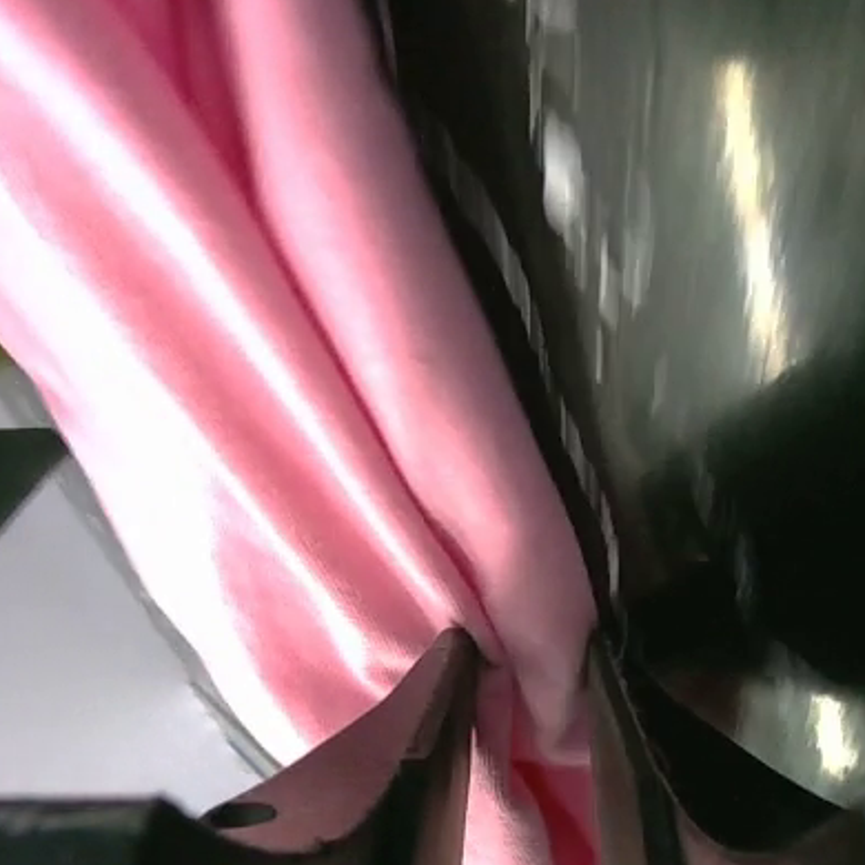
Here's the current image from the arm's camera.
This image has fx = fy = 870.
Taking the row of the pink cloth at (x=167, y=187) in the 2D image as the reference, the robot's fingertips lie below it.
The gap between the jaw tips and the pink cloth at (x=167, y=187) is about 0.088 m.
